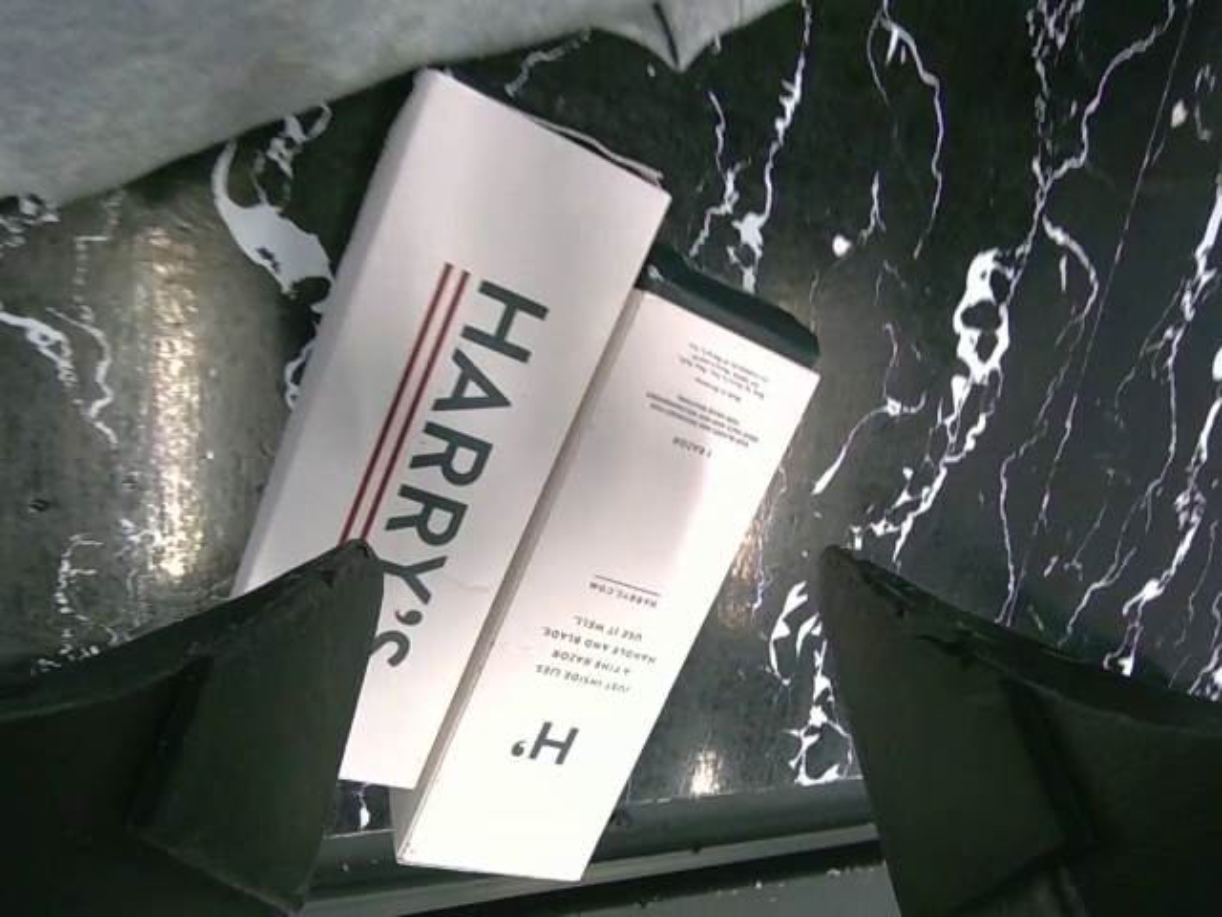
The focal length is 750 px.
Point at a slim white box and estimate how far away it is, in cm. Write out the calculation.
Position in the image: (493, 256)
Edge pixels: (304, 387), (540, 490)
Apparent span = sqrt((540 - 304)**2 + (490 - 387)**2) = 257 px
True span ~ 5.8 cm
Depth = focal length * true span / apparent span = 750 * 5.8 / 257 = 16.9 cm
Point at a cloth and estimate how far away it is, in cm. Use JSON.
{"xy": [117, 86], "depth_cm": 13.0}
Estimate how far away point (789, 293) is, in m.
0.22
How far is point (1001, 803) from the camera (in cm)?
8.1
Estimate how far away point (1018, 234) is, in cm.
24.4
